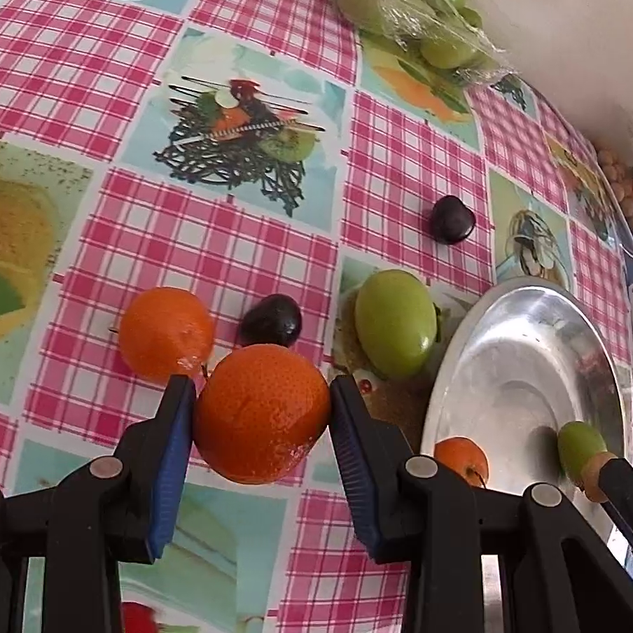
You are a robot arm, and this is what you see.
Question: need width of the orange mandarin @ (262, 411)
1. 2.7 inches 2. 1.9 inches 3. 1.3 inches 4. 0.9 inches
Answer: 3

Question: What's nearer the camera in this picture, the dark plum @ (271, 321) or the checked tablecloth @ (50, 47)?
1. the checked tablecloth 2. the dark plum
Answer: 2

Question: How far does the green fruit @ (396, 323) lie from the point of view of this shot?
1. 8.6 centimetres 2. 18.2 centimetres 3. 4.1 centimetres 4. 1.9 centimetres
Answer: 2

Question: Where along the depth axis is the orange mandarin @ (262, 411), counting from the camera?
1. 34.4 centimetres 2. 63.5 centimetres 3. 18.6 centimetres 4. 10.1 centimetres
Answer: 4

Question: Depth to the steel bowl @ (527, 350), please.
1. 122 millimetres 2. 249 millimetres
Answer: 2

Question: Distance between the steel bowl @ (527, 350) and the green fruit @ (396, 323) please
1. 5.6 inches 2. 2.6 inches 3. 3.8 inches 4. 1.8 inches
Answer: 1

